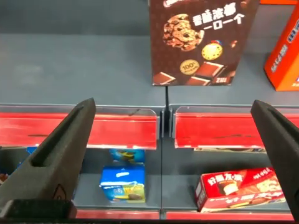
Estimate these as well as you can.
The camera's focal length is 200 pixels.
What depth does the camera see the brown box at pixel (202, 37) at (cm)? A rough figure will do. The camera depth at the brown box at pixel (202, 37) is 18 centimetres.
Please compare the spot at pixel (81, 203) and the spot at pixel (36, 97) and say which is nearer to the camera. Of the spot at pixel (81, 203) and the spot at pixel (36, 97), the lower depth value goes to the spot at pixel (36, 97).
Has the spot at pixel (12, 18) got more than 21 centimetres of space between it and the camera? Yes.
